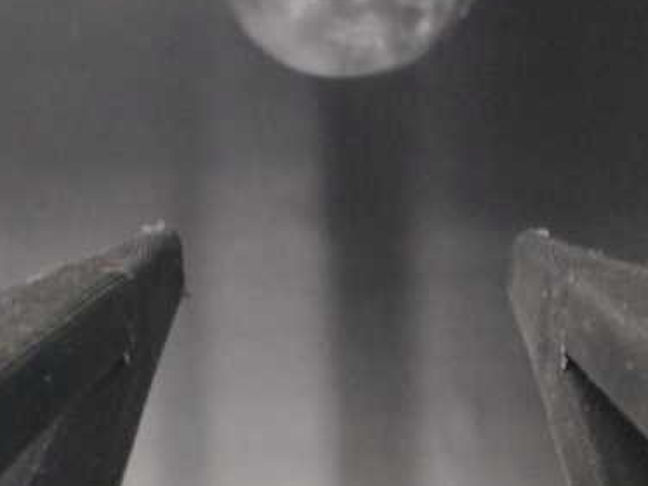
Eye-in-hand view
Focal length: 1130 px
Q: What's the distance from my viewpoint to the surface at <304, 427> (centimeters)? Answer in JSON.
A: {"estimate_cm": 43.2}
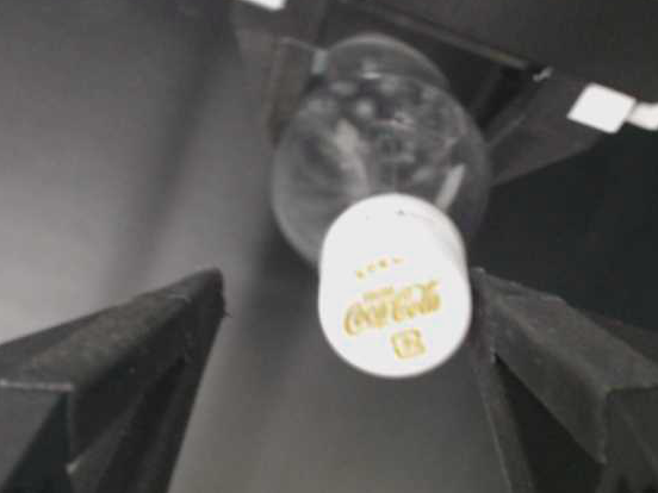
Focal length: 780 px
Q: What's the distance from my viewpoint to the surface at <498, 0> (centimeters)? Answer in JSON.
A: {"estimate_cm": 14.4}
